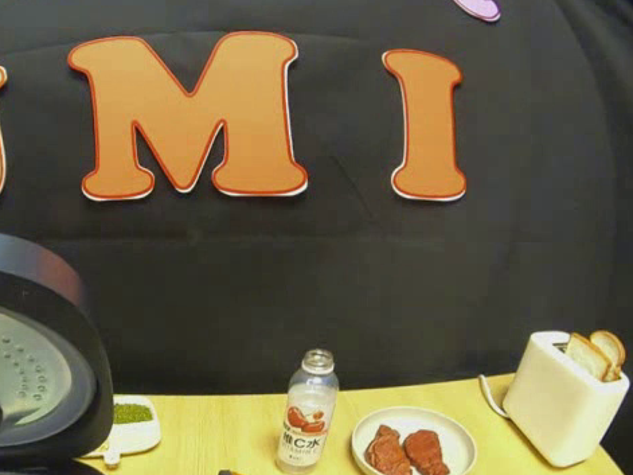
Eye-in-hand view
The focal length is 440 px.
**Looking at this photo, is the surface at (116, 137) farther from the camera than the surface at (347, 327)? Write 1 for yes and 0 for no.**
0

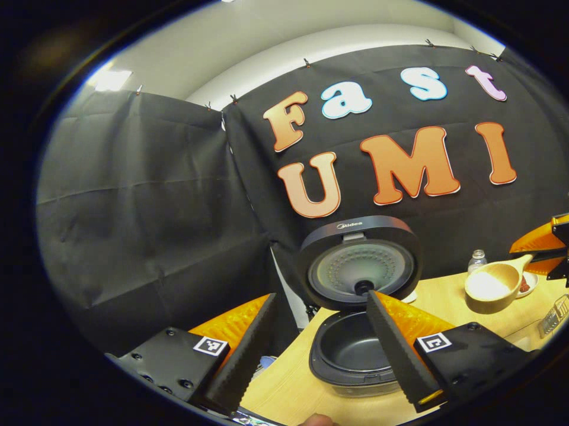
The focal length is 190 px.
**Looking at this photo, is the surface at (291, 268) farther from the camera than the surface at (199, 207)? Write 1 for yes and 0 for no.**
1

